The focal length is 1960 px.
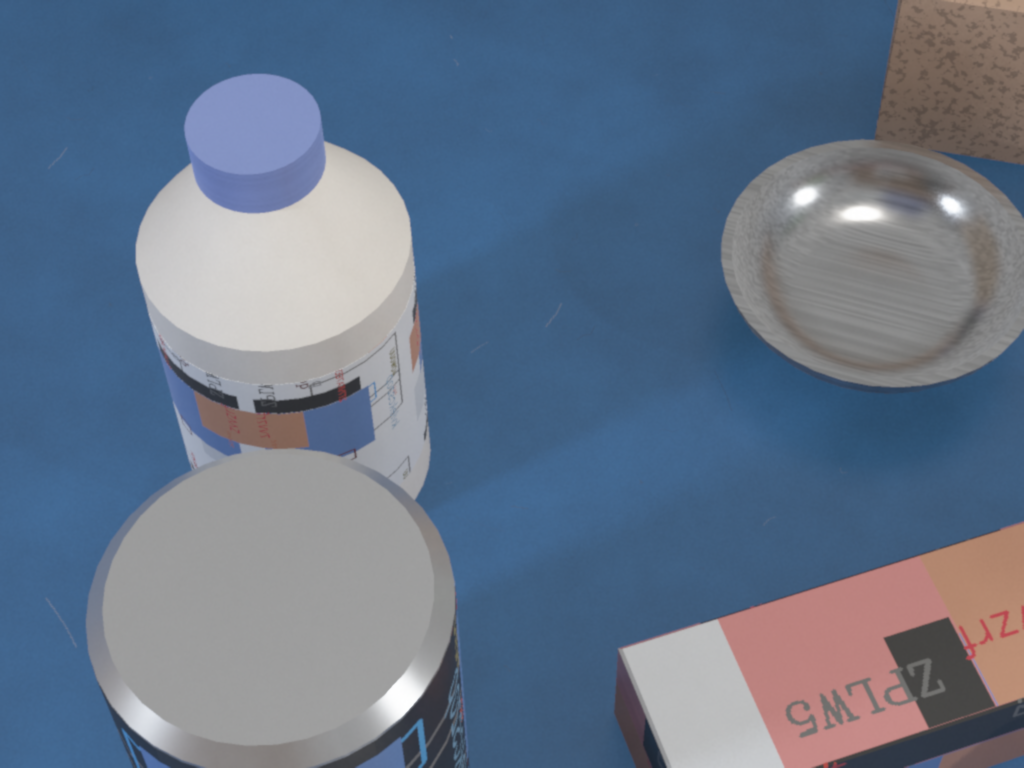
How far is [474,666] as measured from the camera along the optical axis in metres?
0.502

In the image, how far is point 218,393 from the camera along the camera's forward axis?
46.5 centimetres

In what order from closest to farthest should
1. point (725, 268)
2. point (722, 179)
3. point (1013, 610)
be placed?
point (1013, 610)
point (725, 268)
point (722, 179)

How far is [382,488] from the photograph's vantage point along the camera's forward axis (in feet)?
1.325

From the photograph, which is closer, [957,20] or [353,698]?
[353,698]

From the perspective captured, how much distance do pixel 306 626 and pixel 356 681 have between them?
0.63 inches

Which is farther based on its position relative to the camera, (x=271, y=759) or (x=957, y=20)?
(x=957, y=20)

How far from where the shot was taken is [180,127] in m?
0.612

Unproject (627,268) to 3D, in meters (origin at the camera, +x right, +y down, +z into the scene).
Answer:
(0.034, -0.034, 0.577)

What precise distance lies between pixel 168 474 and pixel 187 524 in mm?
141

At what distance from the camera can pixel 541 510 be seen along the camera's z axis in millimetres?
529

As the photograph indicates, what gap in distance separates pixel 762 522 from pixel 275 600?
0.585ft

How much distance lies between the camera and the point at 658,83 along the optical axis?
620 mm

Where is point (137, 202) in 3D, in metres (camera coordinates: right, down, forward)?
(-0.113, -0.055, 0.594)

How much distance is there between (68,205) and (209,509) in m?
0.220

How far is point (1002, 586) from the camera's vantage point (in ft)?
1.549

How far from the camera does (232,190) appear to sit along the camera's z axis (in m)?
0.429
